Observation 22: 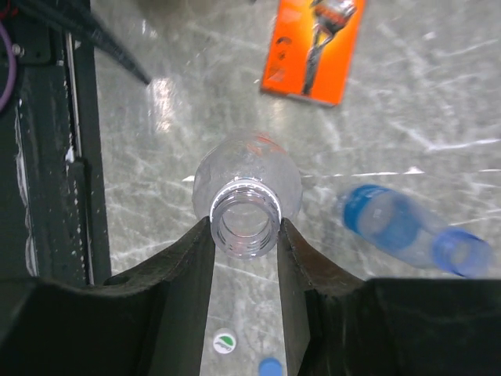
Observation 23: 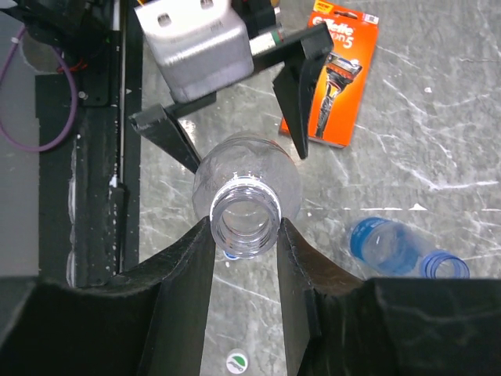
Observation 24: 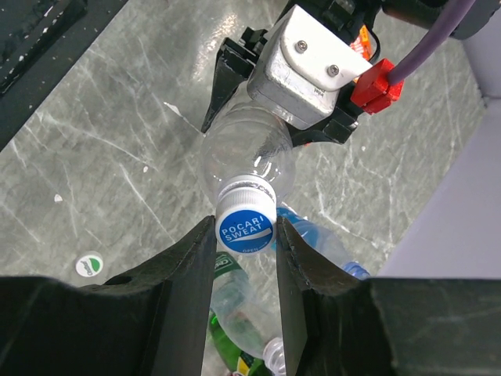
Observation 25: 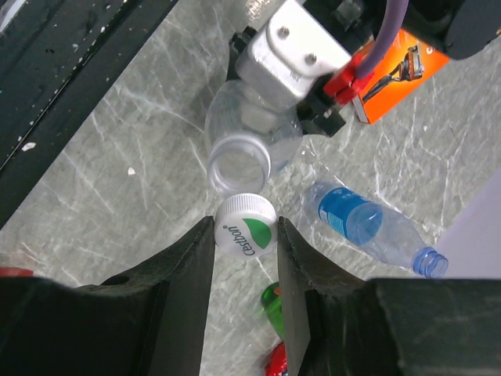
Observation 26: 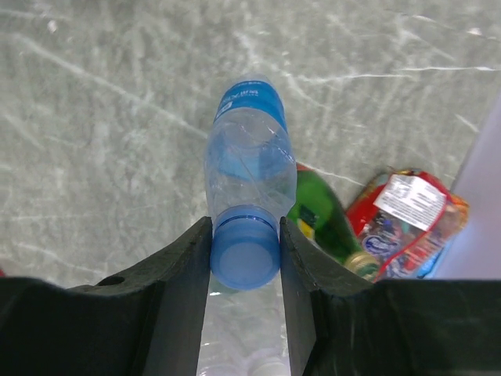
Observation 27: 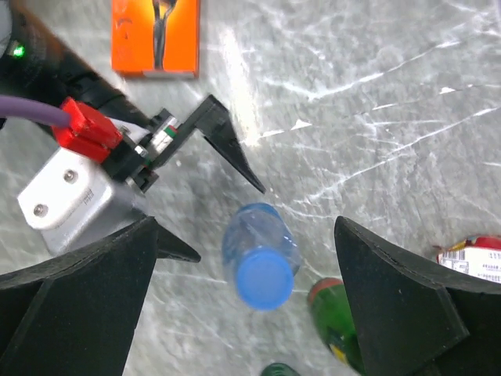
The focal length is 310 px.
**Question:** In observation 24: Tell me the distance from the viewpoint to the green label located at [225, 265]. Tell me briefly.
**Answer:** Depth: 419 millimeters.

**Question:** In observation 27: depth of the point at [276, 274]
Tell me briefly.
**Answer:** It's about 166 millimeters away.

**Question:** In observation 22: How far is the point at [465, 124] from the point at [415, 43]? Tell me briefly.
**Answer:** Around 128 millimeters, point to point.

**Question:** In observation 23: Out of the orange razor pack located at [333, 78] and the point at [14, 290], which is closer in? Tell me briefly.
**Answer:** the point at [14, 290]

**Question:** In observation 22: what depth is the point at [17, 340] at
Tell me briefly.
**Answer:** Maybe 33 millimeters.

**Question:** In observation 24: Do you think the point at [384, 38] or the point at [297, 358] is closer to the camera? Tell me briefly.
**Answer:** The point at [297, 358].

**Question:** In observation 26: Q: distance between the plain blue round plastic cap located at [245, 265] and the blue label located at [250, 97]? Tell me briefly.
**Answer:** About 149 millimeters, straight-line.

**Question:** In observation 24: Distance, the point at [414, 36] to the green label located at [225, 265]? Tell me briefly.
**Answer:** Estimated: 540 millimeters.

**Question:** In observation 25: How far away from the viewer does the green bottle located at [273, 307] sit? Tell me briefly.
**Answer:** Roughly 502 millimeters from the viewpoint.

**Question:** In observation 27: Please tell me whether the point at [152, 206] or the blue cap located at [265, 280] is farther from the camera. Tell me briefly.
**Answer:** The point at [152, 206] is the farther one.

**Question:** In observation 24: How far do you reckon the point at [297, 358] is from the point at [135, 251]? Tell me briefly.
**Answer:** Estimated: 399 millimeters.

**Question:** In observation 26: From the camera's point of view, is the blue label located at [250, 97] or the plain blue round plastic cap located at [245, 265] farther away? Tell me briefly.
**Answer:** The blue label is the more distant one.

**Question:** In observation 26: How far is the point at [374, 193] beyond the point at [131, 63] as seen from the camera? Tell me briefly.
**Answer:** It's 118 millimeters farther away.

